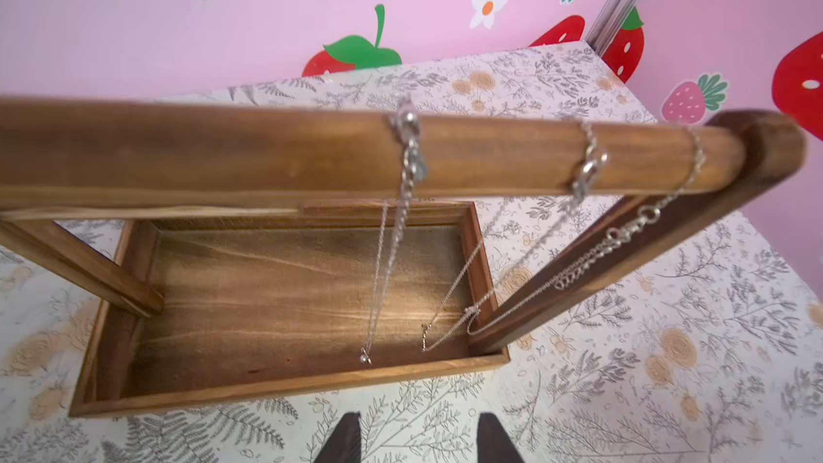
How far forward of the tool tip is the brown wooden jewelry display stand seen at [233, 283], along the tool axis, in meters? Format: JSON
=> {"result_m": 0.174}
From the jaws, how far left or right is the brown wooden jewelry display stand seen at [233, 283], in meters? Format: JSON Positive means right.
=> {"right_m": -0.168}
